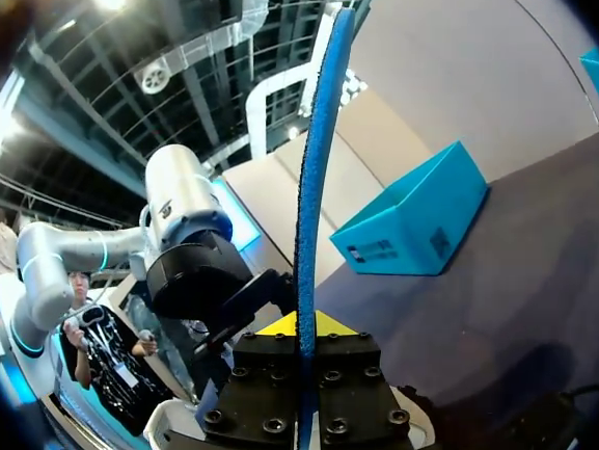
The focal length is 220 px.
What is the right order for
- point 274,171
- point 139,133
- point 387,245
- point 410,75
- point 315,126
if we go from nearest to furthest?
point 315,126
point 387,245
point 410,75
point 274,171
point 139,133

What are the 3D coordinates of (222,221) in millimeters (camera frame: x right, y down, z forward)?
(-87, -4, 237)

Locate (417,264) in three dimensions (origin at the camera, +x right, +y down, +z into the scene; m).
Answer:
(0.212, 0.070, 0.348)

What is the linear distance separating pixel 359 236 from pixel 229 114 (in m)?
5.261

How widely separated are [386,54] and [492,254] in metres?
1.554

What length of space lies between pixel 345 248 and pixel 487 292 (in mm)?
426

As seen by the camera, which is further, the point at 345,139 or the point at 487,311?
the point at 345,139

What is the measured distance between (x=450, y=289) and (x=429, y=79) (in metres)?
1.408

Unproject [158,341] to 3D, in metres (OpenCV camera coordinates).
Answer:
(-1.548, 1.238, 1.758)

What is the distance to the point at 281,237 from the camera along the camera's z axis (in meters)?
1.958

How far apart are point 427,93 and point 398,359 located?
156.1 centimetres

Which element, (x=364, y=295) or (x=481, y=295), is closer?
(x=481, y=295)

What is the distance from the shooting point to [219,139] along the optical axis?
5083 mm

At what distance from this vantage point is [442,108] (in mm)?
1082

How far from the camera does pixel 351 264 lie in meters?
0.633

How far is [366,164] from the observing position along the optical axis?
2458 millimetres

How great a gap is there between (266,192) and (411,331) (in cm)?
193.0

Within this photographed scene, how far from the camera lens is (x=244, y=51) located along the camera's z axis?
3.255 metres

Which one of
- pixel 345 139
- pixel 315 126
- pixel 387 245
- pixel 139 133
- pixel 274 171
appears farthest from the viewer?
pixel 139 133

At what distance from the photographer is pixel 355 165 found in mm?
2436

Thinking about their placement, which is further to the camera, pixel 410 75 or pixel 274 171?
pixel 274 171

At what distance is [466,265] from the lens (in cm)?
26.3

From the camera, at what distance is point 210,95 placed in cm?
380.0
